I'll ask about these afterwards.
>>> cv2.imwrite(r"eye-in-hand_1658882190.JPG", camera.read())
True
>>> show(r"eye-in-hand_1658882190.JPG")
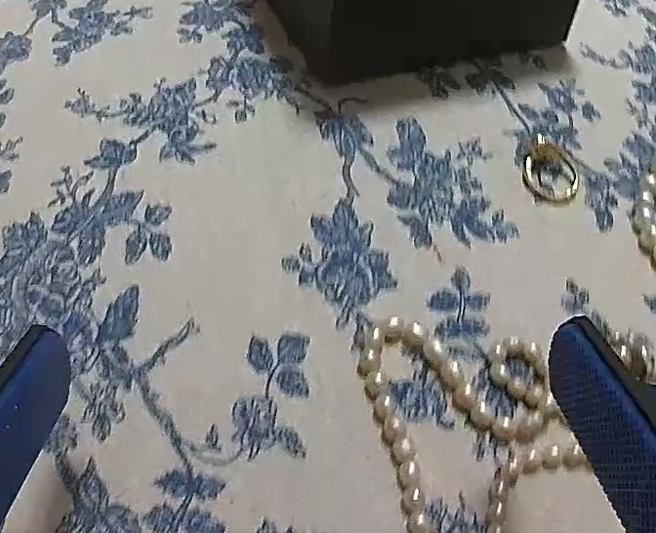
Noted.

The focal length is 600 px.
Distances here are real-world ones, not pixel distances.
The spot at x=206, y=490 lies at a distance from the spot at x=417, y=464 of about five centimetres.
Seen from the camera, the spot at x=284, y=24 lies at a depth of twenty-five centimetres.
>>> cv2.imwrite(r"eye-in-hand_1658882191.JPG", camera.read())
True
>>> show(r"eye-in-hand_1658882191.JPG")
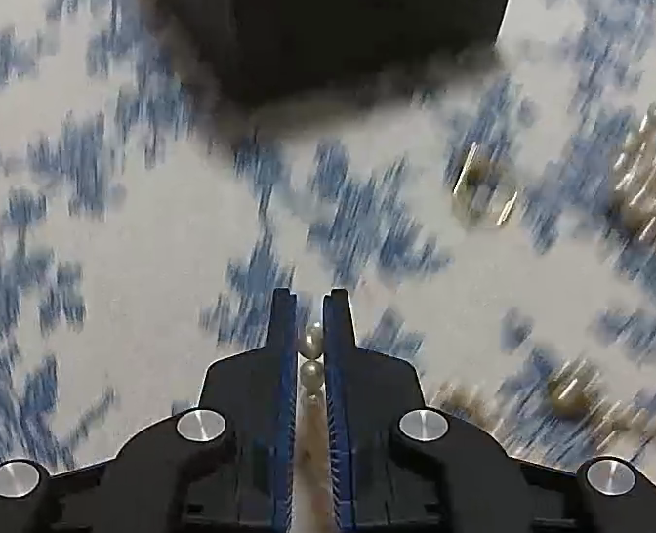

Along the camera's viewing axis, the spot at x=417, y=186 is twenty centimetres out.
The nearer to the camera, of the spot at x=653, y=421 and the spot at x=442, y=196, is the spot at x=653, y=421.
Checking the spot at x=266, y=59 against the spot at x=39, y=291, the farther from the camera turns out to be the spot at x=266, y=59.
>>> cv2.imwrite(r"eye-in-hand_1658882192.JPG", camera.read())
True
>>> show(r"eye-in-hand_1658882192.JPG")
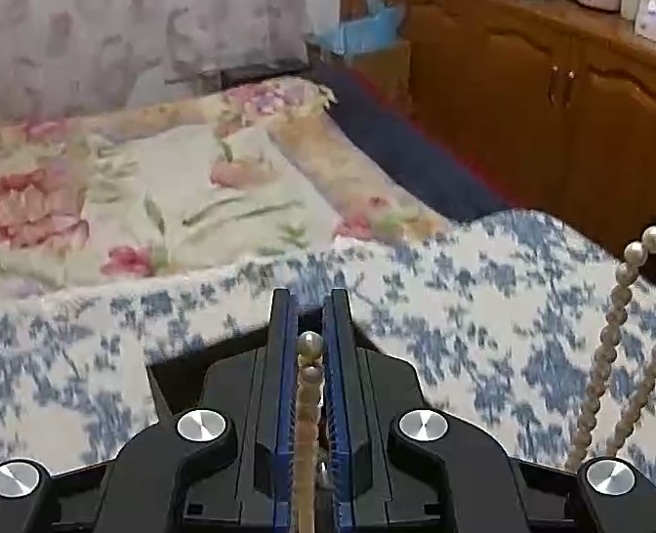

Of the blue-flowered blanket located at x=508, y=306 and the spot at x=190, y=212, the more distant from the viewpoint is the spot at x=190, y=212.
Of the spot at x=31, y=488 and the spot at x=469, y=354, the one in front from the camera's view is the spot at x=31, y=488.
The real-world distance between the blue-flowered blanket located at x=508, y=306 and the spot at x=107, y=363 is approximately thirty-one centimetres.
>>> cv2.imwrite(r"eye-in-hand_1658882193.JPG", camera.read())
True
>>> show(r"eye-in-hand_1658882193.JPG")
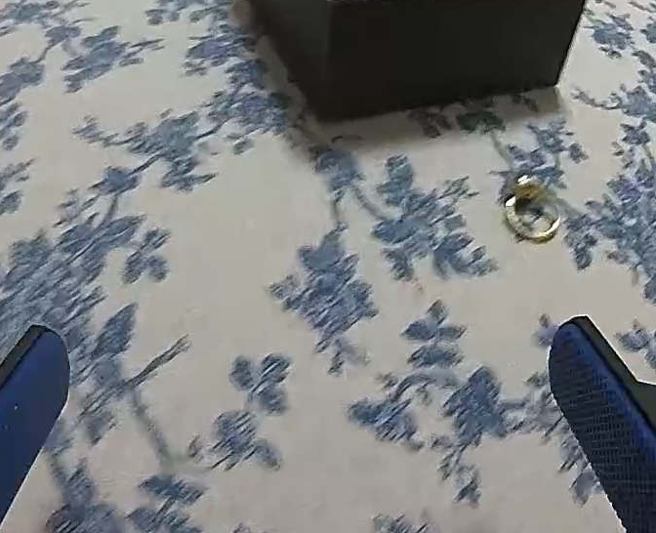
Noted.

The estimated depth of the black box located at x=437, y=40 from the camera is twenty-two centimetres.
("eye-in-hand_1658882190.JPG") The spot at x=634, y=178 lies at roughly twenty-one centimetres from the camera.
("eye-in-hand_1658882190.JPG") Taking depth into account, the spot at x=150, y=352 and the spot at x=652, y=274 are sixteen centimetres apart.
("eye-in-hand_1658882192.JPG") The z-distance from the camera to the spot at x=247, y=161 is one hundred twenty-three centimetres.
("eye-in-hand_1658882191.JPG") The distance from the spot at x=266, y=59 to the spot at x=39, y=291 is eleven centimetres.
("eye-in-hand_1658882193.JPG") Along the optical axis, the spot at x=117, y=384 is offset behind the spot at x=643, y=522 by nine centimetres.
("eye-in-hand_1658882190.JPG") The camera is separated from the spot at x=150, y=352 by sixteen centimetres.
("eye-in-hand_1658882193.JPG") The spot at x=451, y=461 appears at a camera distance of sixteen centimetres.
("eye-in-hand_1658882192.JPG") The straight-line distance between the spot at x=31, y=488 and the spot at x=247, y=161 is one hundred nineteen centimetres.
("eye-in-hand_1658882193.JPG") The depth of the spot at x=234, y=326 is eighteen centimetres.
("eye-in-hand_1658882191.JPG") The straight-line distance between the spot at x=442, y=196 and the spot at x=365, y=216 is three centimetres.
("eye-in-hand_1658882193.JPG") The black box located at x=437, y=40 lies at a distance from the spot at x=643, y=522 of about twenty centimetres.
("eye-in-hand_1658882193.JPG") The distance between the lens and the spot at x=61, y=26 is twenty-seven centimetres.
